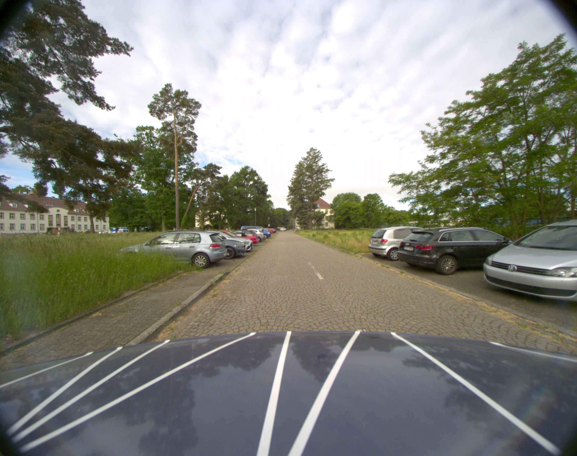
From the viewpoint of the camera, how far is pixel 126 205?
64.5m

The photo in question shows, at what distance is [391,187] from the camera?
13188 millimetres

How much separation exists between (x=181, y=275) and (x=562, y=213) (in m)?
20.9

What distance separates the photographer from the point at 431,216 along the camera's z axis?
10.9 meters

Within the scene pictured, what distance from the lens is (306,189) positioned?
2820 inches

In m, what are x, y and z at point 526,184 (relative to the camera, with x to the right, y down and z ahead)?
(10.33, -1.99, 8.84)

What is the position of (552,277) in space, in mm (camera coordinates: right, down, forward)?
(4804, 872, 3707)

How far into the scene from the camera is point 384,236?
357 inches

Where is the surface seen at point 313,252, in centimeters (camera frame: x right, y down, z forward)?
(152, 142, 1310)

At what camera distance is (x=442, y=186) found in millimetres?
11248

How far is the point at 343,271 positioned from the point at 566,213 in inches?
576

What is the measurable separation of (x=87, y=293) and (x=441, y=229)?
1546 centimetres

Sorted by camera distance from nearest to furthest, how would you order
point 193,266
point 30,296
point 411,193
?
point 30,296 → point 193,266 → point 411,193

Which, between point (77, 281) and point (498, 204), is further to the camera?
point (498, 204)

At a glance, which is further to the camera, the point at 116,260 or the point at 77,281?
the point at 116,260

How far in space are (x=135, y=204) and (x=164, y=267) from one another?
79.7 metres

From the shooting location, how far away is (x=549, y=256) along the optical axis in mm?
4120

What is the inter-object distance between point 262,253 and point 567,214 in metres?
17.9

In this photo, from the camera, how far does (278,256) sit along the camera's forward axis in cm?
1189

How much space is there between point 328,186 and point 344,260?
59854mm

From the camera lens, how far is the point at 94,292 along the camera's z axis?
413 cm

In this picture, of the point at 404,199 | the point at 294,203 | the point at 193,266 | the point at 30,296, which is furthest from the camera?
the point at 294,203

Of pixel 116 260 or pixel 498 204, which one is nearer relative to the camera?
pixel 116 260
